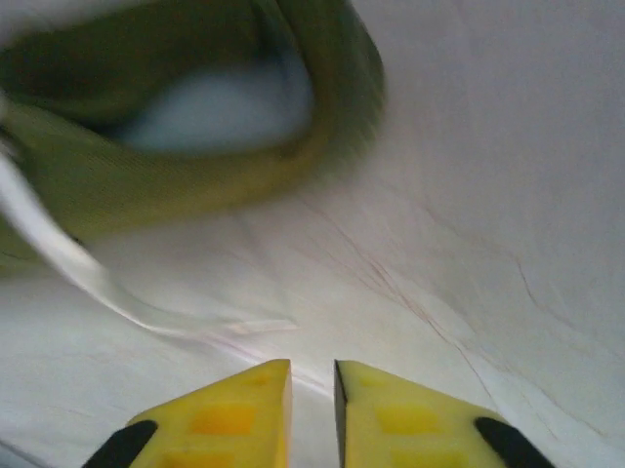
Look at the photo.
I'd like the distance from the camera to the green shoe. [cm] Reply in plain English.
Answer: I'd say 16.1 cm.
To point the jaws dead-on at the green shoe, how much should they move horizontally and vertically in the tool frame, in cm? Reply in plain English.
Answer: 9.5 cm to the left and 5.8 cm up in the gripper's frame.
